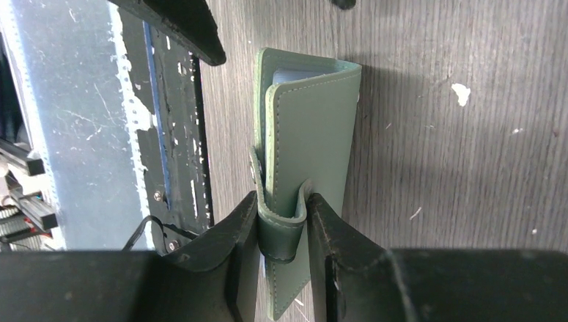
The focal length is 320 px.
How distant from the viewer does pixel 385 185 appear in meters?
0.174

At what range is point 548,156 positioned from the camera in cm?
12.5

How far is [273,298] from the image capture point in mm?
129

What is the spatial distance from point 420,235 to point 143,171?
290 millimetres

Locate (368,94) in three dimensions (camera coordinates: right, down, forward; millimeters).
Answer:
(45, -36, 168)

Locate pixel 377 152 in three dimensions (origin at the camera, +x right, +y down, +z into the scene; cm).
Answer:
(5.1, -0.5, 17.2)

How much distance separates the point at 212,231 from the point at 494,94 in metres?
0.127

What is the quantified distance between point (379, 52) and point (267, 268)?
0.384 ft

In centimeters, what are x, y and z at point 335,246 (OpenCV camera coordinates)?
(1.3, 2.2, 8.2)

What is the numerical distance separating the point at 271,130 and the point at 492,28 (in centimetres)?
10.2

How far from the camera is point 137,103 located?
32.6cm

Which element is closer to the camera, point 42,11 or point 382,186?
point 382,186

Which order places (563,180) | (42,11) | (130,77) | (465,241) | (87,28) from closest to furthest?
(563,180), (465,241), (130,77), (87,28), (42,11)

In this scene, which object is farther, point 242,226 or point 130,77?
point 130,77

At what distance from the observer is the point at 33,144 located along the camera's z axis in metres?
0.624

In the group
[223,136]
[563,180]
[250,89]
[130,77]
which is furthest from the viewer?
[130,77]

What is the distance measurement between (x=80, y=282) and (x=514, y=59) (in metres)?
0.156

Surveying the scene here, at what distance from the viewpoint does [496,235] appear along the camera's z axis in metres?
0.144

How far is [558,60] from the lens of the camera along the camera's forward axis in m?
0.116

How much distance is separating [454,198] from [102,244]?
512mm

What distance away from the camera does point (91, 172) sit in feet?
1.491

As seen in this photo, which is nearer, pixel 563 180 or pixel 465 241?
pixel 563 180

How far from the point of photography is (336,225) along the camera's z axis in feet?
0.329
